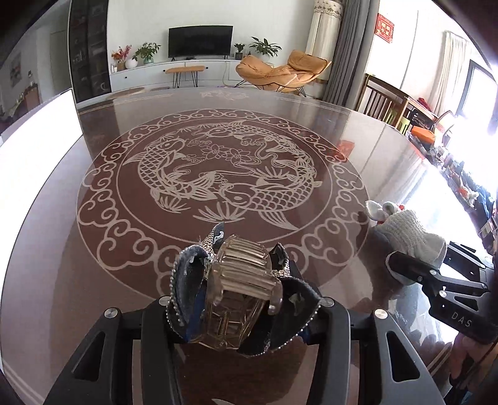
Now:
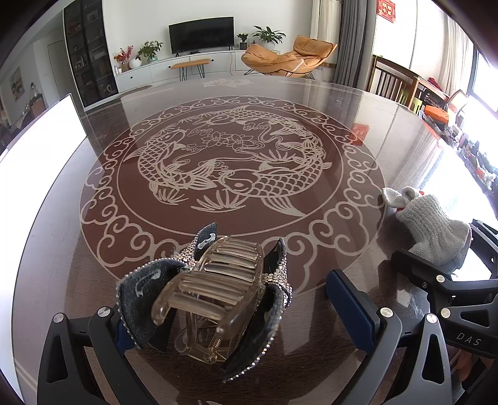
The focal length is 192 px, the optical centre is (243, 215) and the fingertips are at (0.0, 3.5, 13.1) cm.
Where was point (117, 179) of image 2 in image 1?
[116, 183]
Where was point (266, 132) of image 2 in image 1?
[262, 149]
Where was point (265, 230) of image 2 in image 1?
[262, 241]
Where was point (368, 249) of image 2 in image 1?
[352, 261]
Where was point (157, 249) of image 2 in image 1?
[160, 254]
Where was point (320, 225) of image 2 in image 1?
[311, 238]
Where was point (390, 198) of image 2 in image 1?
[371, 210]
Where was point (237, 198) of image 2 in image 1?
[237, 211]
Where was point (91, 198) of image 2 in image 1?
[89, 199]
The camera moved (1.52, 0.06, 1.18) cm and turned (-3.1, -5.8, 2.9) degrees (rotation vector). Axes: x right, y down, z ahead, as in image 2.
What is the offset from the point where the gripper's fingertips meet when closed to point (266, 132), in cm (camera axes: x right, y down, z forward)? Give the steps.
Same point in image 1: (262, 149)
Lens distortion: too large to triangulate
Estimated depth ≈ 21.2 cm
Right of the camera ≈ 2.7 cm
Down from the camera ≈ -9.9 cm
Offset = (right, down, depth) - fingertips = (2.7, -9.9, 21.2) - (0.0, 3.5, 13.1) = (2.7, -13.4, 8.1) cm
Between the fingers? no
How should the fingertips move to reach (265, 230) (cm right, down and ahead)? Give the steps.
Same point in image 1: (262, 241)
Lens distortion: small
With the camera's turn undone = (262, 241) rotated by (3.1, 5.8, -2.9) degrees = (283, 229)
Shift in x = 283 - 265 = 18 px
Pixels from centre = 283 - 243 = 40 px
Depth = (focal length * move right - pixels from centre * move ahead) / shift = (192 * 1.52 - 40 * 1.18) / 18 = (291.84 - 47.2) / 18 = 244.64 / 18 = 13.6 cm
Right of the camera = (x - centre x) * depth / focal length = (265 - 243) * 13.6 / 192 = 1.6 cm
Down from the camera = (y - centre y) * depth / focal length = (230 - 215) * 13.6 / 192 = 1.1 cm
Offset = (right, down, depth) - fingertips = (1.6, 1.1, 13.6) - (0.0, 3.5, 13.1) = (1.6, -2.4, 0.5) cm
Between the fingers? no
